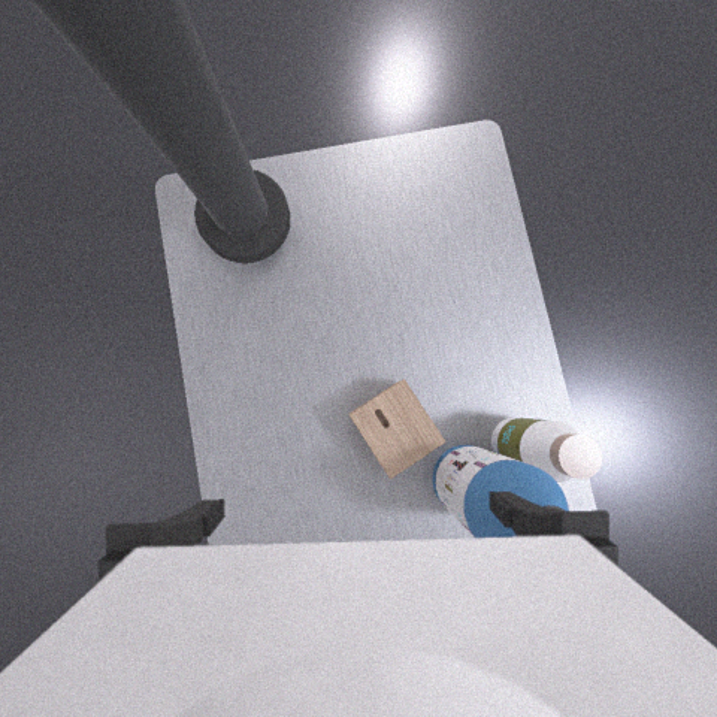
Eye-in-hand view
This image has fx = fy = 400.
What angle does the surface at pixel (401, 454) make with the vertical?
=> 90 degrees.
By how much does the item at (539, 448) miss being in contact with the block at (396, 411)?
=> 5.5 cm.
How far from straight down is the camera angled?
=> 7 degrees.
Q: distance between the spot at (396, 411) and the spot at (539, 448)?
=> 11.1 cm.
